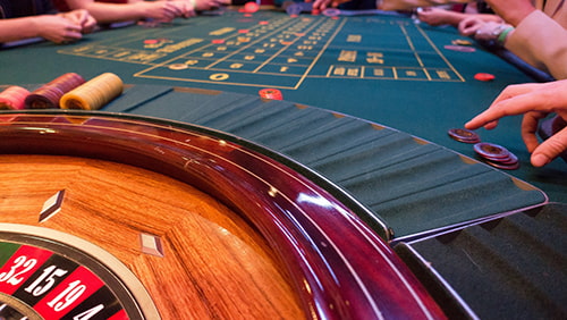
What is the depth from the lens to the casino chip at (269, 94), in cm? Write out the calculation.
Edge pixels: (258, 93), (282, 94)
Actual span parallel to the image plane ≈ 4.4 cm
Span in the image = √((282 - 258)² + (94 - 93)²) = 24 px
Focal length ≈ 370 px
Depth = focal length × actual span / span in the image = 370 × 4.4 / 24 = 67.8 cm
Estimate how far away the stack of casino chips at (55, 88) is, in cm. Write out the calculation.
Edge pixels: (26, 108), (83, 77)
Actual span parallel to the image plane ≈ 9.3 cm
Span in the image = √((83 - 26)² + (108 - 77)²) = 65 px
Depth = focal length × actual span / span in the image = 370 × 9.3 / 65 = 52.9 cm
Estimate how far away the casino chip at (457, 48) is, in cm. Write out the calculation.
Edge pixels: (443, 46), (475, 50)
Actual span parallel to the image plane ≈ 10.1 cm
Span in the image = √((475 - 443)² + (50 - 46)²) = 32 px
Depth = focal length × actual span / span in the image = 370 × 10.1 / 32 = 116.8 cm
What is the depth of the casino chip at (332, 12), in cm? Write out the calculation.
Edge pixels: (322, 11), (340, 13)
Actual span parallel to the image plane ≈ 10.6 cm
Span in the image = √((340 - 322)² + (13 - 11)²) = 18 px
Depth = focal length × actual span / span in the image = 370 × 10.6 / 18 = 217.9 cm
